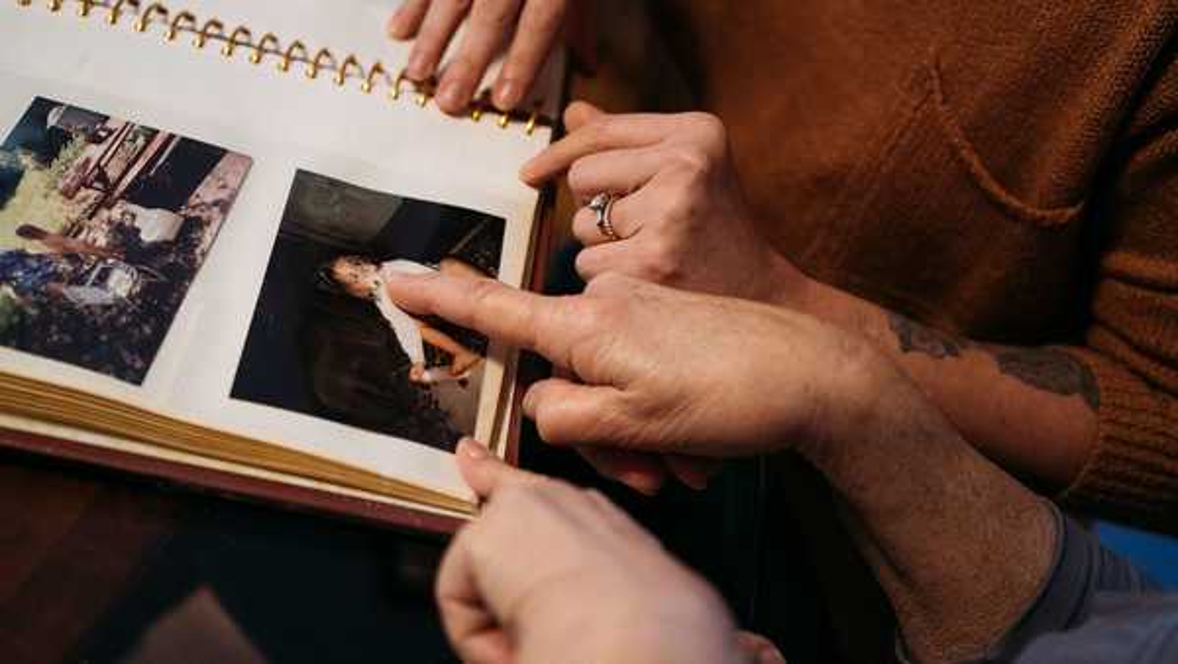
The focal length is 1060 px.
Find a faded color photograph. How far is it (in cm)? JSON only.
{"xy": [358, 321], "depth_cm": 38.2}
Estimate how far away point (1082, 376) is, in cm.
50.0
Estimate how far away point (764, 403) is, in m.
0.370
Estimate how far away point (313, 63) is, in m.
0.445
